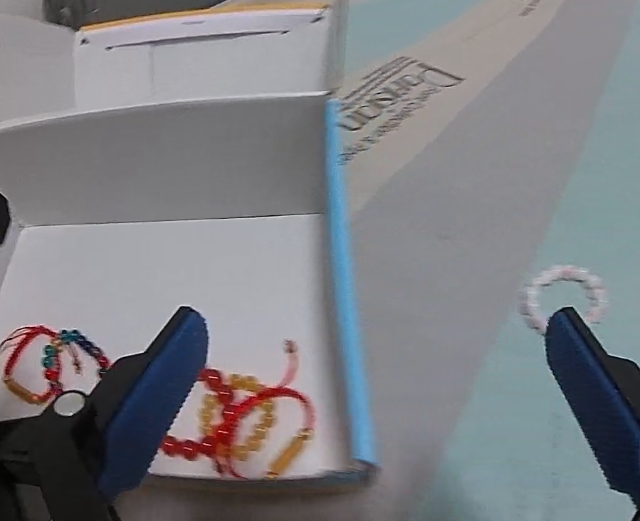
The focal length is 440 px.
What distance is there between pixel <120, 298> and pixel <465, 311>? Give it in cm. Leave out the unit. 27.1
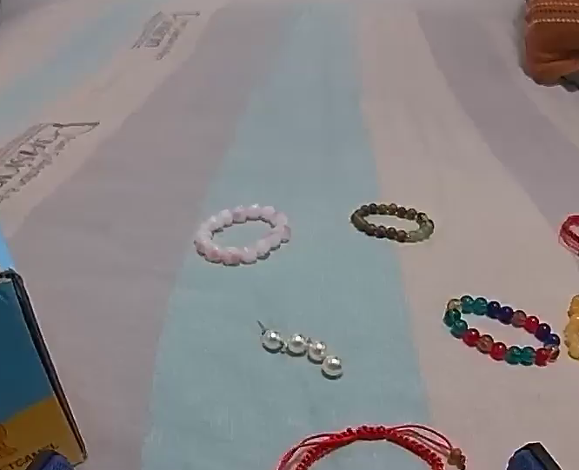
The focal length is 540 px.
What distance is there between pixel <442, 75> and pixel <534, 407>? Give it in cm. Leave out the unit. 70.2
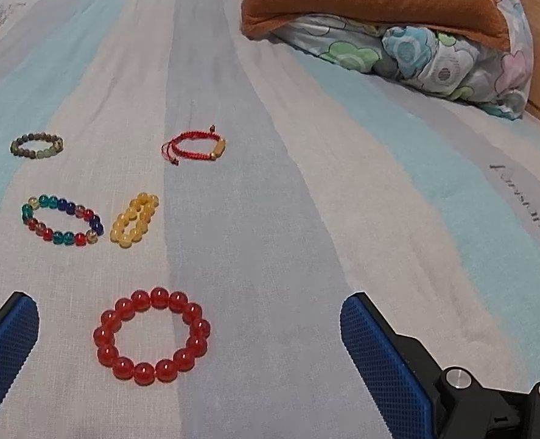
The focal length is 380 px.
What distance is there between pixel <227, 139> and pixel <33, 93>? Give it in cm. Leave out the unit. 31.7
